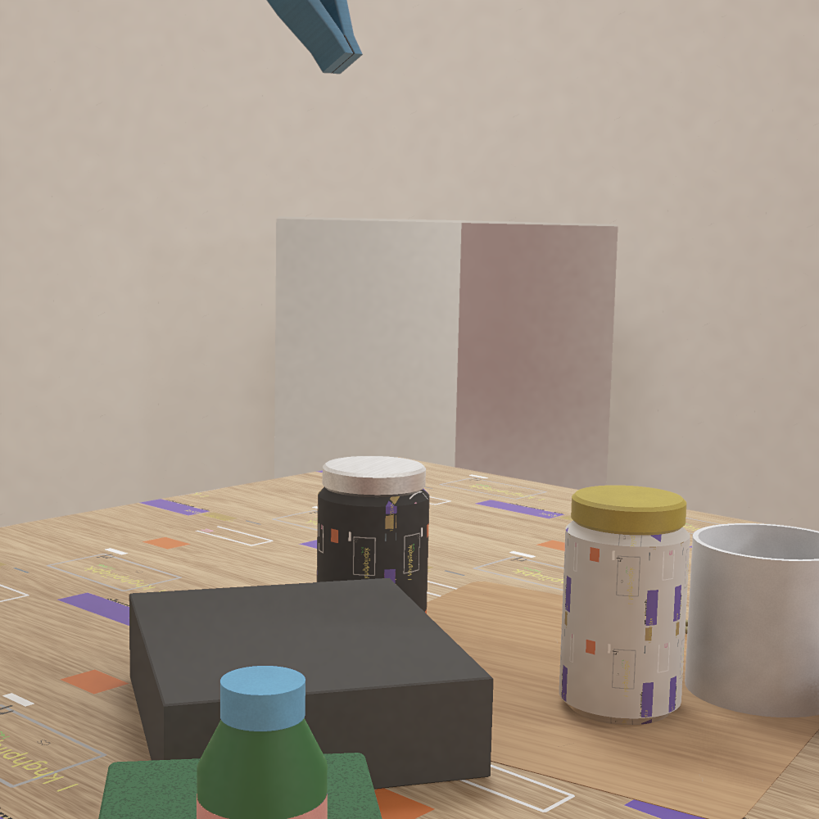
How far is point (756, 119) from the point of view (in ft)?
10.49

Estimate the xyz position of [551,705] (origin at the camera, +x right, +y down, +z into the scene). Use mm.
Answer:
(79, 165, 729)

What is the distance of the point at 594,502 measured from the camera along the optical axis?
2.276 feet

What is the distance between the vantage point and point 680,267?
127.43 inches

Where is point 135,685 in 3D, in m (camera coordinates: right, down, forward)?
(-0.151, 0.152, 0.721)

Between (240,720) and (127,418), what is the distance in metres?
2.82

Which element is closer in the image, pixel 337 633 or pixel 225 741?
pixel 225 741

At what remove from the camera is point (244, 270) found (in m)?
3.16

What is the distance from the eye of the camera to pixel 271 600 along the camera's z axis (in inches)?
29.20

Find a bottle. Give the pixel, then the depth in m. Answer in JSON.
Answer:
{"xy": [262, 751], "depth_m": 0.449}

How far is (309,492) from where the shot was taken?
4.216ft

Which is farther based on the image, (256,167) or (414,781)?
(256,167)

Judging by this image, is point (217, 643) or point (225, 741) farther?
point (217, 643)

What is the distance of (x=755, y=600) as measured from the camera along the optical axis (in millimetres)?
713

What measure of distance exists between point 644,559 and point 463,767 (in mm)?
146

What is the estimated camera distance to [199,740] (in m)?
0.59

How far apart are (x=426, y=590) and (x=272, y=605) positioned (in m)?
0.15

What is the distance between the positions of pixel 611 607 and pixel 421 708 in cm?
13.0
